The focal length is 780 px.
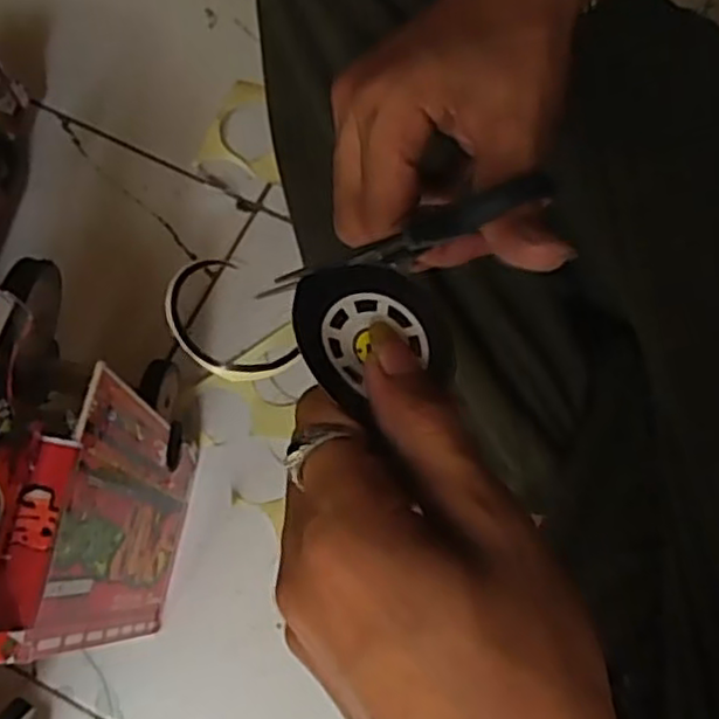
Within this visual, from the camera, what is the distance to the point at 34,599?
0.330 metres

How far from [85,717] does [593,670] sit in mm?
468

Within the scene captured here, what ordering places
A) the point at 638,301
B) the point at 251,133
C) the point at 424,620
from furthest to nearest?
the point at 251,133
the point at 638,301
the point at 424,620

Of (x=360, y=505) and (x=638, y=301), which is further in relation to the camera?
(x=638, y=301)

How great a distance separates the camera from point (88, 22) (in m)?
0.687

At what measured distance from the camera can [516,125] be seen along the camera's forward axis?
0.919ft

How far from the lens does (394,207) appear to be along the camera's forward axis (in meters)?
0.291

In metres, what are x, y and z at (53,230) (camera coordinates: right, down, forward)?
(-0.247, -0.103, 0.623)

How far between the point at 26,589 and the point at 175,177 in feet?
1.365

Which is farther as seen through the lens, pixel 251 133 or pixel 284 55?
pixel 251 133

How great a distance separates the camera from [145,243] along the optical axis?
2.070 ft

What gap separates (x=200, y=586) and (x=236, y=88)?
1.364 feet

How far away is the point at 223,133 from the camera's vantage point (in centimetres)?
66.6

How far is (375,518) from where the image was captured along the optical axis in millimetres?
192

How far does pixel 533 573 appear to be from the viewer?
19.0 cm

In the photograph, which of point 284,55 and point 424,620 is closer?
point 424,620

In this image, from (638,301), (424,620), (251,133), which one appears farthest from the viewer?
(251,133)

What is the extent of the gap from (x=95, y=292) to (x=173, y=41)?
242 millimetres

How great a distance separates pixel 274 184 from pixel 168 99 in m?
0.119

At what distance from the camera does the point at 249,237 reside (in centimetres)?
65.1

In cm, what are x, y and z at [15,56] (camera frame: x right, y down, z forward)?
(-30.2, -26.5, 68.4)

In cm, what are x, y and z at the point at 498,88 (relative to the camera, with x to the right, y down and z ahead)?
(4.8, -9.5, 28.0)

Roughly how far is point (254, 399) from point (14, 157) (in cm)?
29.2
